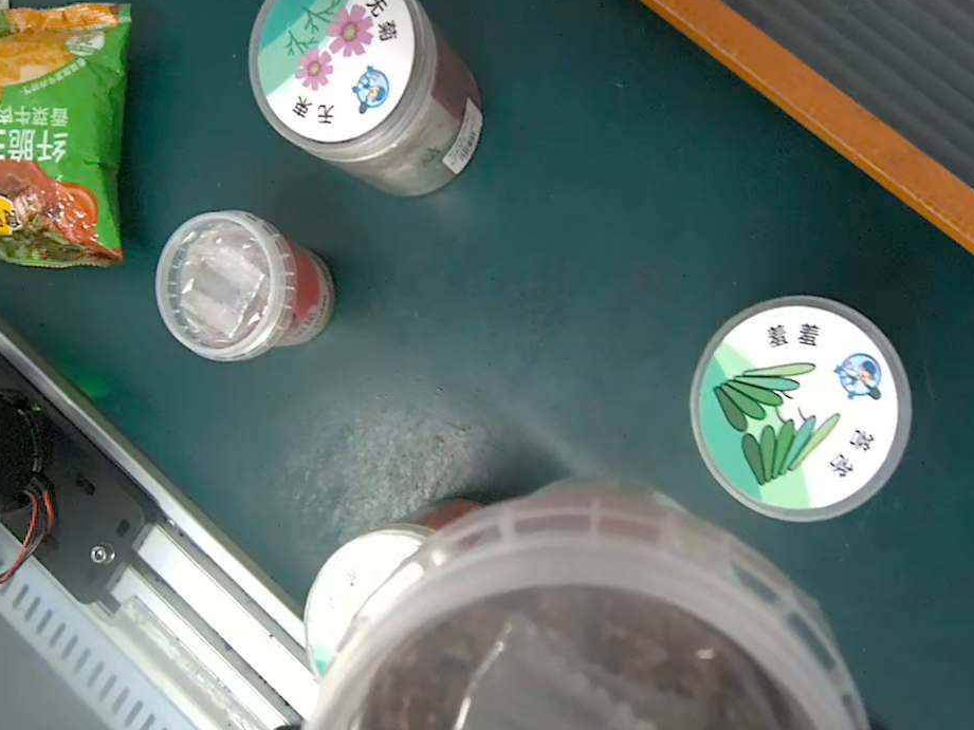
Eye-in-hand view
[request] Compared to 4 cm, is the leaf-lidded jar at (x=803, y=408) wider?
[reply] yep
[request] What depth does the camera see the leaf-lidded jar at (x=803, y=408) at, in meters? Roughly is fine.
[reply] Around 0.28 m.
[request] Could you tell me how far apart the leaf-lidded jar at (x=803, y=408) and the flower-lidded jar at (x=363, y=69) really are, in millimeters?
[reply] My estimate is 231 mm.
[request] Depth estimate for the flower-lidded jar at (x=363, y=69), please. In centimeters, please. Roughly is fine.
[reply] 31 cm.
